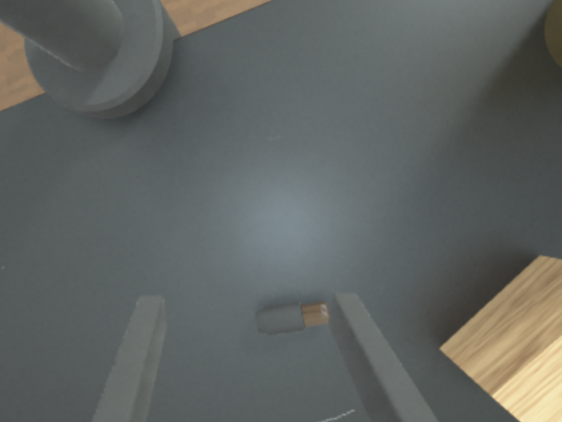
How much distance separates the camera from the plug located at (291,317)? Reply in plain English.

The plug located at (291,317) sits about 19.6 cm away.

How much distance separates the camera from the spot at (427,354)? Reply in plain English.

The spot at (427,354) sits about 21.1 cm away.

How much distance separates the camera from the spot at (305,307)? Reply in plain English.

The spot at (305,307) sits about 20.0 cm away.

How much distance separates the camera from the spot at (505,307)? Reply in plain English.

The spot at (505,307) sits about 19.8 cm away.

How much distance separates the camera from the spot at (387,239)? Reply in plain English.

The spot at (387,239) sits about 21.1 cm away.

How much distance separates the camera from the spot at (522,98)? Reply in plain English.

The spot at (522,98) sits about 21.0 cm away.

